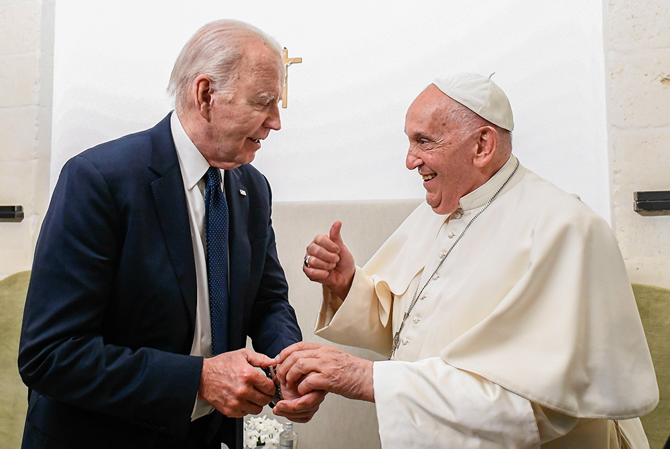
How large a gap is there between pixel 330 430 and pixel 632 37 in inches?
105

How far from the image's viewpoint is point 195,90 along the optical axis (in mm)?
1707

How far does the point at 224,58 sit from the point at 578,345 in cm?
139

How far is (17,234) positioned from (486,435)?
136 inches

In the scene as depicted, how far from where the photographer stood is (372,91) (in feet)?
11.1

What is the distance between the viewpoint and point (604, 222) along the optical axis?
182 cm

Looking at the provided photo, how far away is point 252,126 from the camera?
1748mm

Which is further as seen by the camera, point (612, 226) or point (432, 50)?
point (432, 50)

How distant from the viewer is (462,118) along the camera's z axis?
2105mm

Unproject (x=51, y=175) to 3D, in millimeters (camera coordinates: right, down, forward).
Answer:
(-2023, -346, 3854)

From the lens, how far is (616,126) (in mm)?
2662

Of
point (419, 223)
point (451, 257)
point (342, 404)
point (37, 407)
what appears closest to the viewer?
point (37, 407)

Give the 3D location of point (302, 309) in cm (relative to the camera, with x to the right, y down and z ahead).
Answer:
(-20, 53, 335)

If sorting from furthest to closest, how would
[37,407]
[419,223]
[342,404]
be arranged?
[342,404] > [419,223] > [37,407]

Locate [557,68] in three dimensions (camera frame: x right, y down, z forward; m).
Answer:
(1.20, -0.84, 2.92)

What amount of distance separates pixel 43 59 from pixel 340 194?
7.49 ft

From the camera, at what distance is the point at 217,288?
5.53ft

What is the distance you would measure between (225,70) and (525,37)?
6.54 ft

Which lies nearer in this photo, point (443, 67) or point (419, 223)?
point (419, 223)

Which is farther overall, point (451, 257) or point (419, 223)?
point (419, 223)

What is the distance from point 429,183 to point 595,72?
1307mm

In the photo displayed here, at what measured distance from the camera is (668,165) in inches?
102

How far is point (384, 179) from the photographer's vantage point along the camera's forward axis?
10.9 ft
